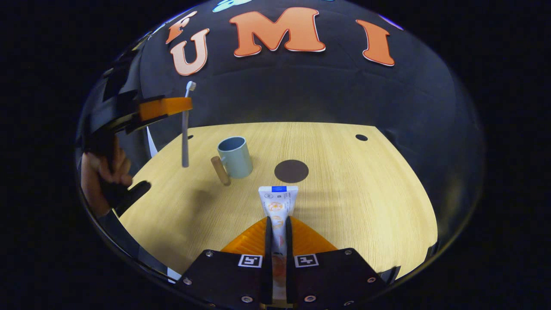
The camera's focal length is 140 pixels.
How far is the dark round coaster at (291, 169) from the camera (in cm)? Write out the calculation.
Real size ≈ 9.0 cm
Edges: (274, 171), (308, 171)
Apparent size = 308 − 274 = 34 px
Depth = focal length × real size ÷ apparent size = 140 × 9.0 ÷ 34 = 37.1 cm
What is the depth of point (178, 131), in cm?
70.6
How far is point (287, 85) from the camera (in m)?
0.483
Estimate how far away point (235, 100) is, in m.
0.566
